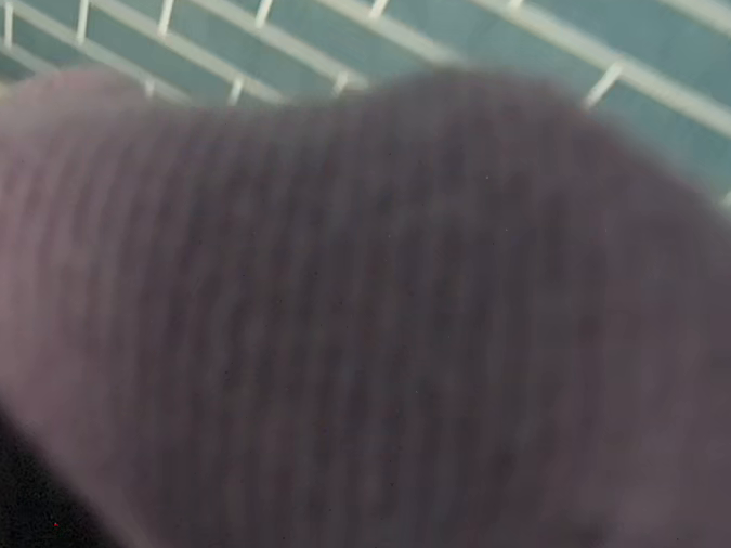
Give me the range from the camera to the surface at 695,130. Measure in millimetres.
453
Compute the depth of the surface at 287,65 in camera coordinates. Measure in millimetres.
479
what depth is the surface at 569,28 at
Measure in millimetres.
427
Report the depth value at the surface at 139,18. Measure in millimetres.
482
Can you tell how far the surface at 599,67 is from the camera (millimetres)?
437
